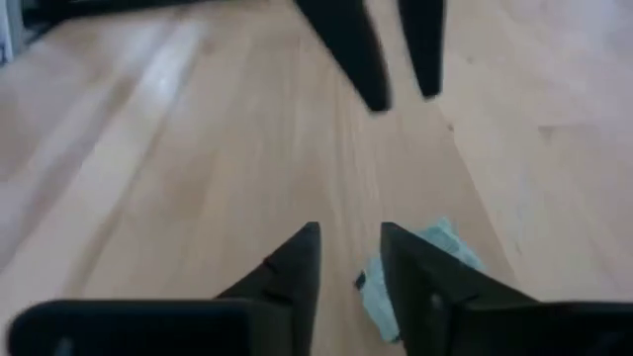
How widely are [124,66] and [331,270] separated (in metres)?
0.294

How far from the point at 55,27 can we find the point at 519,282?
559 mm

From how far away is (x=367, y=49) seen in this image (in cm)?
6.4

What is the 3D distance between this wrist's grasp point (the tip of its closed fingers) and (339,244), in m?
0.038

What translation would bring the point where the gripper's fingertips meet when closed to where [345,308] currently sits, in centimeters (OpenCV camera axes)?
(0.1, 3.2, 1.7)

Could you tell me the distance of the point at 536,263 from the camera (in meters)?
0.128

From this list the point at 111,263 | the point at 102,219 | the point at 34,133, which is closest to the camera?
the point at 111,263

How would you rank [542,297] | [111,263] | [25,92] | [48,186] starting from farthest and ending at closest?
[25,92] → [48,186] → [111,263] → [542,297]

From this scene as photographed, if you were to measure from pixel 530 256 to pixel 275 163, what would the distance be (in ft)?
0.432

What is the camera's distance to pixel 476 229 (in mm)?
142

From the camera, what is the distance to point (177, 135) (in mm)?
218

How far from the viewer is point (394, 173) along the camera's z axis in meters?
0.171

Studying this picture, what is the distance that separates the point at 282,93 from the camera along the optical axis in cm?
23.9

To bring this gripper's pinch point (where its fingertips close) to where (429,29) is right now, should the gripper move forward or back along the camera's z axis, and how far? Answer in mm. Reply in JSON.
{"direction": "back", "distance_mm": 50}

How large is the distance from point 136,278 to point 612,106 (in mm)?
273

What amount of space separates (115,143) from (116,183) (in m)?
0.043

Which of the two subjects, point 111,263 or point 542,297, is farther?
point 111,263

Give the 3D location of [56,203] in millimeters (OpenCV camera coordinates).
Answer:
(-153, 13, 186)

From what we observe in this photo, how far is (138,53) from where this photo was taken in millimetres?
321

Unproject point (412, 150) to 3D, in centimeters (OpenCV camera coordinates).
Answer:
(5.4, -1.7, 18.1)

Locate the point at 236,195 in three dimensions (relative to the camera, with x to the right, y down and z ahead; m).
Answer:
(-0.043, 0.008, 0.174)

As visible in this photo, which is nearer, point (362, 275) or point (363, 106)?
point (362, 275)

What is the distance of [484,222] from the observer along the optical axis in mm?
144

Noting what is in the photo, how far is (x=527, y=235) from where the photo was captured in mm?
137

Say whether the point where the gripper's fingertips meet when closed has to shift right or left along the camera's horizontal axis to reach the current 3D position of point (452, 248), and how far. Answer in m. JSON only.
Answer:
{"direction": "right", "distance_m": 0.045}

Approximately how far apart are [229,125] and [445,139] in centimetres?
13.8

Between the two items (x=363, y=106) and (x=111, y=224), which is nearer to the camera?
(x=111, y=224)
